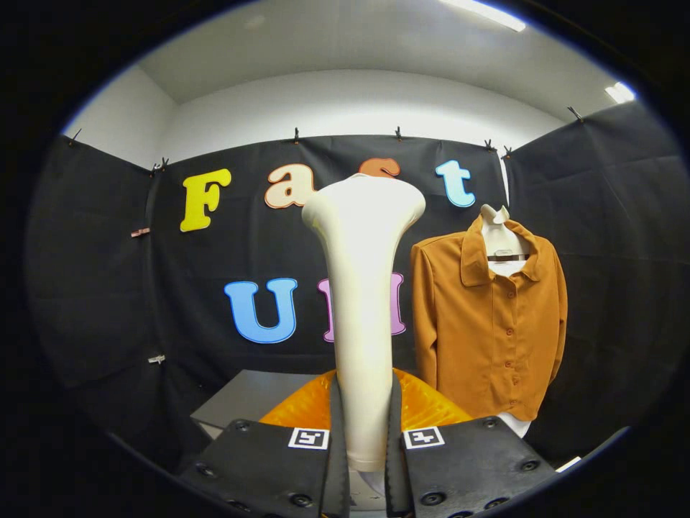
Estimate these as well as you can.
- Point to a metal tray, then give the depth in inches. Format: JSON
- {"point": null, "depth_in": null}
- From the camera, how far is point (292, 152) in inches? Format: JSON
- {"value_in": 38.1}
- Where in the image can you see the brown button-up shirt? Format: JSON
- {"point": [488, 324]}
- distance camera point (471, 158)
(Unit: inches) Format: JSON
- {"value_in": 41.0}
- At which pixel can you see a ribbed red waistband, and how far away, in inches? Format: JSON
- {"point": null, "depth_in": null}
